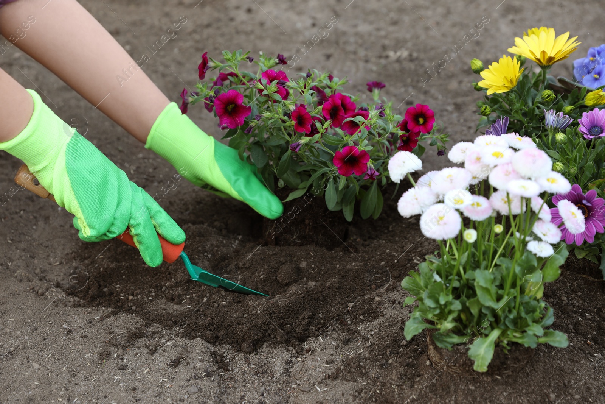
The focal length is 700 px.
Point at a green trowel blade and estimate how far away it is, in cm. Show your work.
Location: (214, 278)
Endpoints: (180, 256), (266, 295)
Apparent size = √((266 - 180)² + (295 - 256)²) = 94 px
Real size ≈ 11.7 cm
Depth = focal length · real size / apparent size = 700 · 11.7 / 94 = 87.1 cm
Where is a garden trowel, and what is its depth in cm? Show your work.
Location: (127, 239)
Endpoints: (16, 175), (267, 295)
Apparent size = √((267 - 16)² + (295 - 175)²) = 278 px
Real size ≈ 34.2 cm
Depth = focal length · real size / apparent size = 700 · 34.2 / 278 = 86.1 cm
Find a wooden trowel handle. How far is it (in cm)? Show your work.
Location: (124, 237)
Endpoints: (16, 175), (178, 256)
Apparent size = √((178 - 16)² + (256 - 175)²) = 181 px
Real size ≈ 21.8 cm
Depth = focal length · real size / apparent size = 700 · 21.8 / 181 = 84.3 cm
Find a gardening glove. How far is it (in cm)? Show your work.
Location: (209, 161)
Endpoints: (155, 123), (281, 214)
Apparent size = √((281 - 155)² + (214 - 123)²) = 155 px
Real size ≈ 21.1 cm
Depth = focal length · real size / apparent size = 700 · 21.1 / 155 = 95.3 cm
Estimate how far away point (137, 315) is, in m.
0.856
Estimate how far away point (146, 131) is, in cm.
95.0
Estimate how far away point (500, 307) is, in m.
0.665
